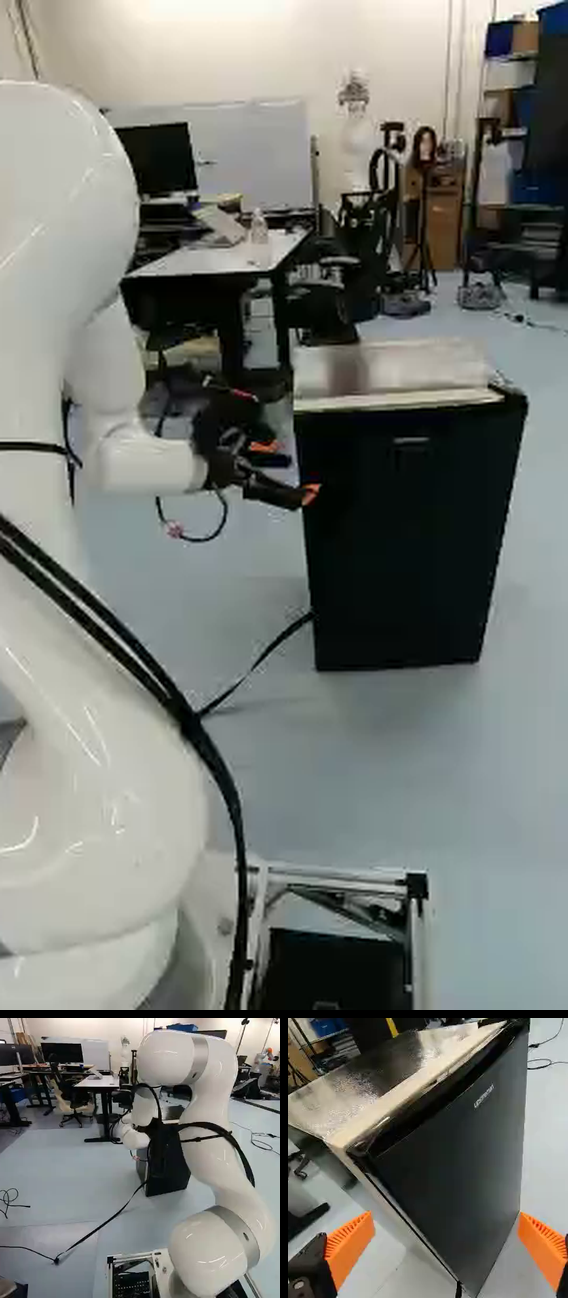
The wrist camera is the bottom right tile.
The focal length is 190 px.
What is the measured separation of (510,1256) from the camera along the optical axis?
737mm

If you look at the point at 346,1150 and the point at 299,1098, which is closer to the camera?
the point at 346,1150

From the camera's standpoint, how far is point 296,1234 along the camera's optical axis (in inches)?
48.15

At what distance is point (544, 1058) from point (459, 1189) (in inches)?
96.89

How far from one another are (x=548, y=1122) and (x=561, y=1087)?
54.5 centimetres

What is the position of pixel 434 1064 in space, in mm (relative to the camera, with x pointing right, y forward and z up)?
(13, 327, 155)

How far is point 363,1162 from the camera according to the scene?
20.7cm

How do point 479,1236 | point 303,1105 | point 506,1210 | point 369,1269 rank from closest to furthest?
1. point 303,1105
2. point 479,1236
3. point 506,1210
4. point 369,1269

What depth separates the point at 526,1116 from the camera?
4.613 feet

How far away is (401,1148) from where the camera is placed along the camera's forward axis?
22.8 cm

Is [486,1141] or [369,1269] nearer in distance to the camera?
[486,1141]

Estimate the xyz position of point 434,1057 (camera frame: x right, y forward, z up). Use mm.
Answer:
(13, 363, 185)

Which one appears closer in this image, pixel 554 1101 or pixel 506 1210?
pixel 506 1210

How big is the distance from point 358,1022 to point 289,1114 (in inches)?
157.72

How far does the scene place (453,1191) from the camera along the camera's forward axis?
0.34 meters

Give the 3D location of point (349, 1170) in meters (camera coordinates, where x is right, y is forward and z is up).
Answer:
(-0.112, 0.280, -0.019)

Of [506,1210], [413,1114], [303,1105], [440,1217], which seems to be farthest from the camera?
[506,1210]

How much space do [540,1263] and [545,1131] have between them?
133.8 centimetres

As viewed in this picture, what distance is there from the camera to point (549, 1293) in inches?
23.72

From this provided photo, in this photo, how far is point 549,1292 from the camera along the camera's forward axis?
607 millimetres

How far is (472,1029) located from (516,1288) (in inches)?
33.84

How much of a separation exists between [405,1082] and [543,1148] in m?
1.11

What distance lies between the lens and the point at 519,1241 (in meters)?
0.77
